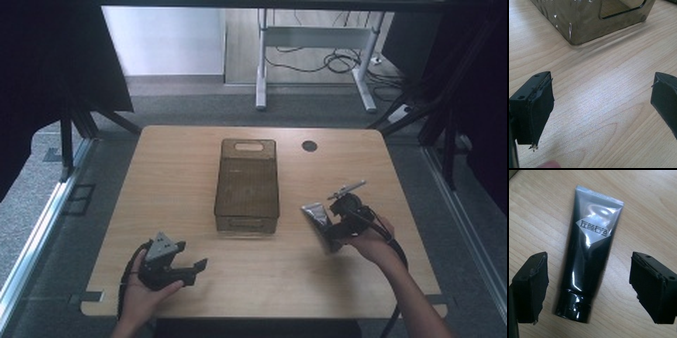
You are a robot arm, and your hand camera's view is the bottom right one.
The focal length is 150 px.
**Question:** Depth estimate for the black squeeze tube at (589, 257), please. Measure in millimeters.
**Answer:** 146 millimeters, roughly.

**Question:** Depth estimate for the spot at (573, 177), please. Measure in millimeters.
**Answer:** 188 millimeters, roughly.

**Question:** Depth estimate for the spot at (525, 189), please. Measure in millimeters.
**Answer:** 173 millimeters, roughly.

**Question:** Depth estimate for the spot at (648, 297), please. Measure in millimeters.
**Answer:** 85 millimeters, roughly.

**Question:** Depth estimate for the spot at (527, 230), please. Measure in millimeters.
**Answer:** 165 millimeters, roughly.

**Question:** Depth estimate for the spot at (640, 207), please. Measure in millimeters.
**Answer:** 198 millimeters, roughly.

